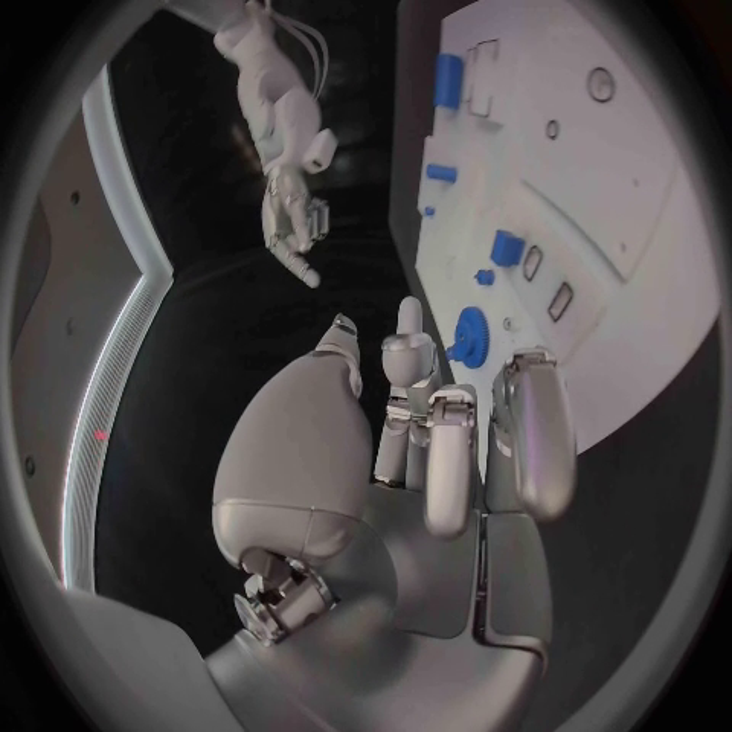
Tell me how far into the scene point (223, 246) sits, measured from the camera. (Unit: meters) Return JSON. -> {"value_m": 0.968}
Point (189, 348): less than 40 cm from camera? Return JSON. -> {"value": false}
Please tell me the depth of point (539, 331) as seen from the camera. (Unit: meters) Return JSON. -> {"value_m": 0.135}
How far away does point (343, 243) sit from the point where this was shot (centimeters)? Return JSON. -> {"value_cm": 95.7}
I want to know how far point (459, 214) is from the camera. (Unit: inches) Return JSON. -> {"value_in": 8.7}
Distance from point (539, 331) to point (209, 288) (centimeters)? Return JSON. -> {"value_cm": 130.4}
